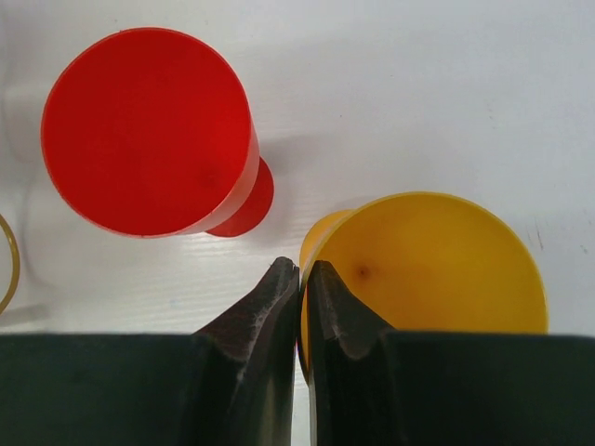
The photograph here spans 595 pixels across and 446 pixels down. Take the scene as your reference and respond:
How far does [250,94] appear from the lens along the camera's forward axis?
0.325 metres

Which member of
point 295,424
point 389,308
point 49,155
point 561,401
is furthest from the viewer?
point 295,424

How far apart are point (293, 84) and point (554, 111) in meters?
0.214

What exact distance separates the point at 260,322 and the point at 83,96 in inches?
5.25

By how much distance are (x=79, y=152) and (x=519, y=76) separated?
1.062 ft

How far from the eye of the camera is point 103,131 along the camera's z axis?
0.574 ft

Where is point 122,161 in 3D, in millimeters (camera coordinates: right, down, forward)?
(-80, -28, 184)

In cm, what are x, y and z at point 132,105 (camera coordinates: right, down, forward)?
(-7.3, -5.2, 18.0)

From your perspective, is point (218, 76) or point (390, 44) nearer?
point (218, 76)

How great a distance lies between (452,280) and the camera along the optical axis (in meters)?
0.163

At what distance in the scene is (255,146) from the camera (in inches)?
6.61

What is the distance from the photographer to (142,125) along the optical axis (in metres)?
0.188

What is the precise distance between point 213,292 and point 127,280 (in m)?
0.069

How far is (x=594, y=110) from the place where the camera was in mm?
316

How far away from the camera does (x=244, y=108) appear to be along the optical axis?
0.163m

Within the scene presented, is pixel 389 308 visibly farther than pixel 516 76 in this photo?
No

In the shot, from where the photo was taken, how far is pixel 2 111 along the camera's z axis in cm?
33.1

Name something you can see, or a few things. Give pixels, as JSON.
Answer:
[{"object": "red glass", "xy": [147, 130]}]
